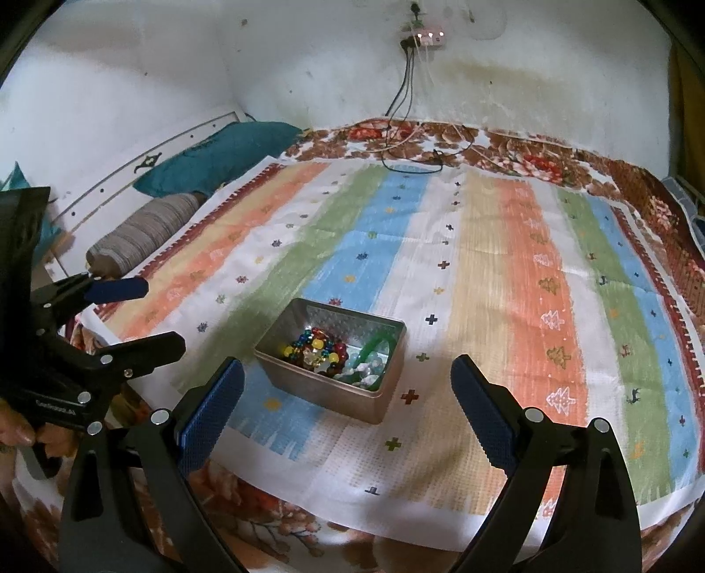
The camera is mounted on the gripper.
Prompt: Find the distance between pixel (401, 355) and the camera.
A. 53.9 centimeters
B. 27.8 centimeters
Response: B

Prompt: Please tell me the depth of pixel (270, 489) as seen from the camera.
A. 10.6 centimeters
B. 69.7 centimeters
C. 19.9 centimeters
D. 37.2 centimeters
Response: C

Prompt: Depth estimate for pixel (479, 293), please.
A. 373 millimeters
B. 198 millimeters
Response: A

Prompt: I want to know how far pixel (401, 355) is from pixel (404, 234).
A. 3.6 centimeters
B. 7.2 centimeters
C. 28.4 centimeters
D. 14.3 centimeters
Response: C

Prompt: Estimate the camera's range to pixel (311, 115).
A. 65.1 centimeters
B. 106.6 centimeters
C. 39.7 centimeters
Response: B

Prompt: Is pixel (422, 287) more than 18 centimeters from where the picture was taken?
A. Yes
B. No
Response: A

